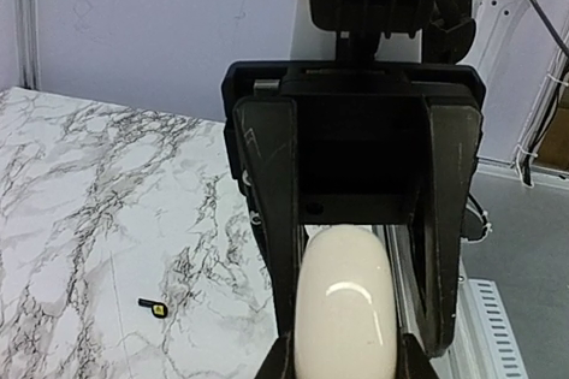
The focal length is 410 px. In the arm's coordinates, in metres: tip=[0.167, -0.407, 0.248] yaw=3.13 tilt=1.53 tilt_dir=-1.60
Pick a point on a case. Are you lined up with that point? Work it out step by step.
Case: pixel (347, 339)
Where the gripper would land if it went straight down: (345, 353)
Error right in the image: about -0.004 m
Error up in the image: about -0.010 m, ignoring height (the point only appears above the landing spot because of the viewpoint)
Image right, in the arm's axes = (cos(yaw), sin(yaw)) = (cos(3.13), sin(3.13)) = (-1.000, 0.012)
Image up, in the arm's axes = (-sin(yaw), cos(yaw)) = (-0.012, -1.000)
Move = error right * image right + error up * image up = -0.004 * (-1.000, 0.012) + (-0.010) * (-0.012, -1.000) = (0.004, 0.010) m
New position = tip + move = (0.167, -0.407) + (0.004, 0.010) = (0.171, -0.397) m
Distance to move = sqrt(0.004^2 + 0.010^2) = 0.011 m
Lined up (within 0.02 m)? 0.011 < 0.02, so yes
